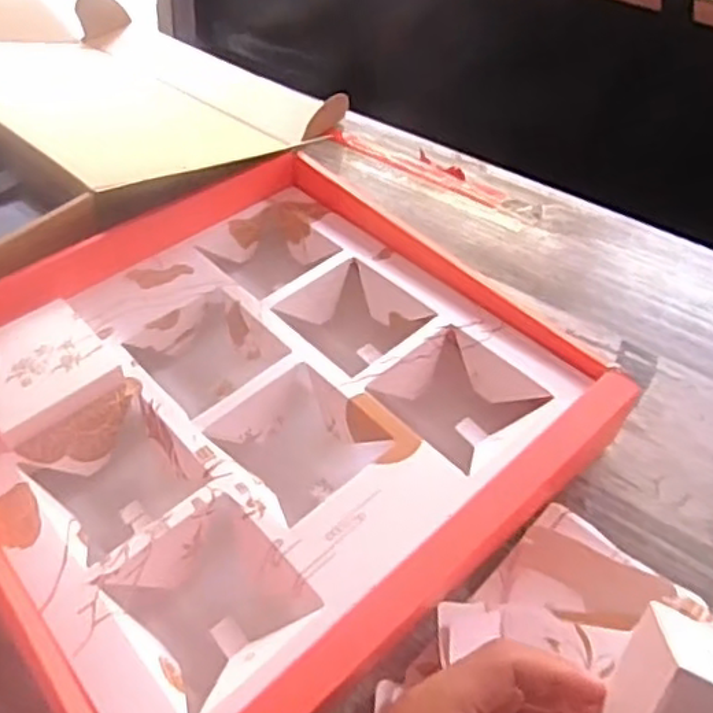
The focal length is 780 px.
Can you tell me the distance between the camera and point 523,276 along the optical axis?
676 mm

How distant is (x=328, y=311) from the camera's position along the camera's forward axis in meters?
0.602

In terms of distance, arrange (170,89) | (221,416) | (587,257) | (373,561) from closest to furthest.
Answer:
(373,561) < (221,416) < (587,257) < (170,89)

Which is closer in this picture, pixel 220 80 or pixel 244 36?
pixel 220 80

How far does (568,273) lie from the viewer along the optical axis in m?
0.683

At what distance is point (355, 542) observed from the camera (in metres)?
0.462

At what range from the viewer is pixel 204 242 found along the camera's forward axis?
63.2 centimetres

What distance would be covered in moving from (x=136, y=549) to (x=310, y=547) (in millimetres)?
98

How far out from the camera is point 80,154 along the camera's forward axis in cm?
74.0

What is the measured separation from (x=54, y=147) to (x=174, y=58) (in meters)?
0.249

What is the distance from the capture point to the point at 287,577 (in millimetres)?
451

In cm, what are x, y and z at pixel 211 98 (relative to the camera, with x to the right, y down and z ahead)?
(-16.4, -29.3, 83.9)

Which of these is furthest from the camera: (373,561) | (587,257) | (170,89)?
(170,89)

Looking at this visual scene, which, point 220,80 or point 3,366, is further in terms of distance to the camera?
point 220,80

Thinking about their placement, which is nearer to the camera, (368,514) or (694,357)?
(368,514)

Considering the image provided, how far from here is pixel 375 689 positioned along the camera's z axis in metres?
0.448

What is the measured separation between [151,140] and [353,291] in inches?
12.68

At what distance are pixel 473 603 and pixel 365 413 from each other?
12.4cm

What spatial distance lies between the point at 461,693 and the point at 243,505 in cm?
16.4

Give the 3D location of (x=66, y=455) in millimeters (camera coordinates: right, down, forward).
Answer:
(-187, 62, 496)

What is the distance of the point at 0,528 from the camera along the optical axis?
0.446 metres

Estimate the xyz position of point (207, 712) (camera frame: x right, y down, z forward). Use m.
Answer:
(-0.075, 0.170, 0.403)

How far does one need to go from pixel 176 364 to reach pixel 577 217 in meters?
0.395
